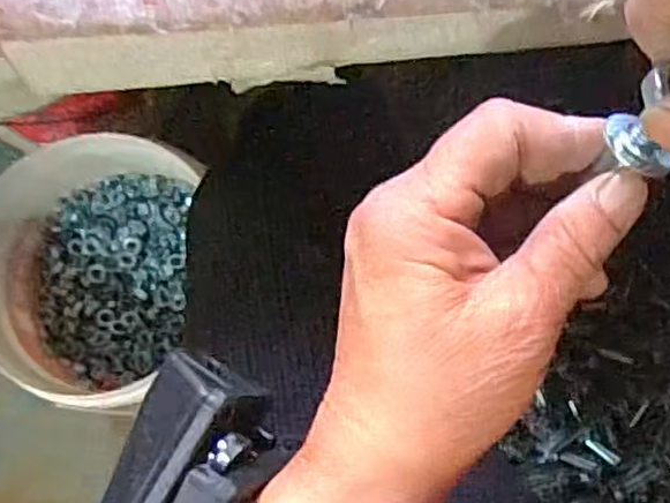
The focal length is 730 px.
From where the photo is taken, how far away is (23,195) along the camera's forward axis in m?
0.638

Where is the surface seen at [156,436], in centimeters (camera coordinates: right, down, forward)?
(-4.9, 5.3, 21.2)

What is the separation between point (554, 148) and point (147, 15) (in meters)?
0.148

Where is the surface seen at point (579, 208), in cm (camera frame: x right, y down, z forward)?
(6.7, -1.1, 19.2)

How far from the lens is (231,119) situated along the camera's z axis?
1.954 feet

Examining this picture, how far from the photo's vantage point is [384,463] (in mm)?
179

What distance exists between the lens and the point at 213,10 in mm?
261

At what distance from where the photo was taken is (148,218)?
2.246ft

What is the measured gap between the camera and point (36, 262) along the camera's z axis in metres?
0.660

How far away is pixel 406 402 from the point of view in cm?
17.7

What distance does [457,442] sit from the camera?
0.590 feet

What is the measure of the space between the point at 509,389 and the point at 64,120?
586 mm

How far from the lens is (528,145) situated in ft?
0.641

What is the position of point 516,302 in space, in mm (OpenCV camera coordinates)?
(46, 13, 178)
